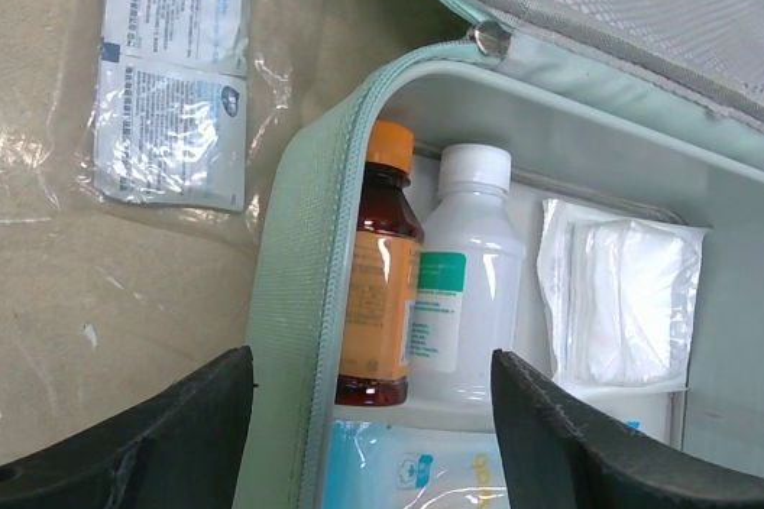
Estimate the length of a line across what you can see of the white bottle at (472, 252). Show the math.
Physical size: about 9.8 cm
Edge pixels: (457, 400), (483, 145)
Size in the image = sqrt((483 - 457)^2 + (400 - 145)^2) = 256 px
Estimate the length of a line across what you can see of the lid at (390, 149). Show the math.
Physical size: about 1.5 cm
Edge pixels: (386, 165), (398, 125)
Size in the image = sqrt((398 - 386)^2 + (165 - 125)^2) = 42 px
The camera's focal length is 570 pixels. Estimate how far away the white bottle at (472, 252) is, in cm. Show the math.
Depth = focal length * physical size / size in the image = 570 * 9.8 / 256 = 21.8 cm
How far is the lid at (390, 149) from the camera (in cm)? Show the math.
Depth = focal length * physical size / size in the image = 570 * 1.5 / 42 = 20.4 cm
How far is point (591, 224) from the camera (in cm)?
27.5
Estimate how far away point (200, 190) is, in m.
0.20
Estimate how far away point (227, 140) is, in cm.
20.8
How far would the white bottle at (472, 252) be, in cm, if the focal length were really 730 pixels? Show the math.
Depth = focal length * physical size / size in the image = 730 * 9.8 / 256 = 27.9 cm
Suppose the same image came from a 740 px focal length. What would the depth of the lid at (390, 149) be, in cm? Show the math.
Depth = focal length * physical size / size in the image = 740 * 1.5 / 42 = 26.4 cm
